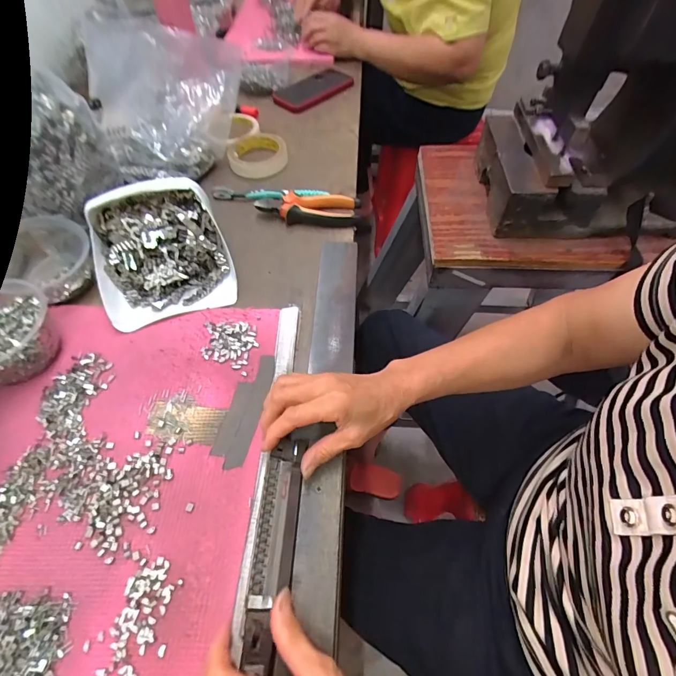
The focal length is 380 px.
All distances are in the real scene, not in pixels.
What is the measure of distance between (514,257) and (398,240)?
0.376 m

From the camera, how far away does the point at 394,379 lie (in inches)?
14.30

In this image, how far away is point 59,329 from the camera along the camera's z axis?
1.449 ft

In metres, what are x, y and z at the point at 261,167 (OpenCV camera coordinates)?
(-0.128, -0.284, 0.625)

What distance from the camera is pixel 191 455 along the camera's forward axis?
361 mm

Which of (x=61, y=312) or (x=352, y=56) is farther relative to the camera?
(x=352, y=56)

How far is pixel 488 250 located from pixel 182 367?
45.3 centimetres

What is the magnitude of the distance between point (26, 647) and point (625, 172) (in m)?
0.804

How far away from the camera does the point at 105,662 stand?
0.276 m

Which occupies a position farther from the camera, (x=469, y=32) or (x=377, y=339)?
(x=469, y=32)

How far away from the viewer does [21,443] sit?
0.368m

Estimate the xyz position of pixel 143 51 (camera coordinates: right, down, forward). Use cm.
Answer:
(-28.2, -41.6, 54.4)

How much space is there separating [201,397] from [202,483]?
8.8cm

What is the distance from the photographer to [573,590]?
314 mm

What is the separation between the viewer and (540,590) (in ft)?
1.172

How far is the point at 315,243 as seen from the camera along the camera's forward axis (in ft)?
1.748

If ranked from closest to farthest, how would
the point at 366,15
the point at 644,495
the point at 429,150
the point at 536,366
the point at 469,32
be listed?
the point at 644,495
the point at 536,366
the point at 429,150
the point at 469,32
the point at 366,15

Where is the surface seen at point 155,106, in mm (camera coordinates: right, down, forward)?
(-273, -346, 561)

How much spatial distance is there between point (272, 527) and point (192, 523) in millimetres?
72

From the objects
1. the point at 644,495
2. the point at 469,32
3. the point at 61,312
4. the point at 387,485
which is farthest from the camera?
the point at 387,485

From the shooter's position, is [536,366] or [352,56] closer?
[536,366]

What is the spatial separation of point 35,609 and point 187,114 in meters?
0.619

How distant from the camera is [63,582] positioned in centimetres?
30.5
